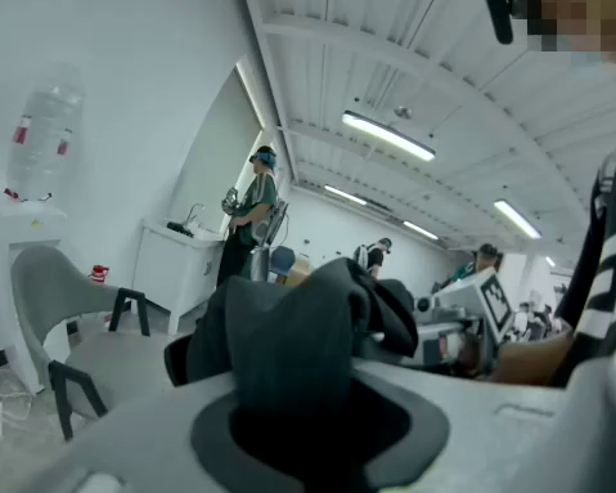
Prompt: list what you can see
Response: A dark cloth, a grey chair with black armrests, a white cabinet with a faucet, a large clear plastic bottle, ceiling lights and several people.

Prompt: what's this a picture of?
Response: A wide-angle view of a bright white workspace with dark fabric up close and several people standing further back.

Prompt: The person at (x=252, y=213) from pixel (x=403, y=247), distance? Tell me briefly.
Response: Close to 5.03 metres.

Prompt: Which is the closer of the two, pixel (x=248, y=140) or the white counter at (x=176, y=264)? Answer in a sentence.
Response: It looks like the white counter at (x=176, y=264) is nearer.

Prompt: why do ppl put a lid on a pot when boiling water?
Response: The lid traps heat and steam, so the water boils faster.

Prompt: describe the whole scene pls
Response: Dark fabric sits over a light surface in the foreground, with a grey chair and a white sink cabinet off to the left. Several people are around the room, including one by the wall in a dark top and cap. The ceiling is white with exposed beams and long strip lights.

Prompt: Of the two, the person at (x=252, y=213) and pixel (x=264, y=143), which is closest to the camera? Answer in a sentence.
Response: That's the person at (x=252, y=213).

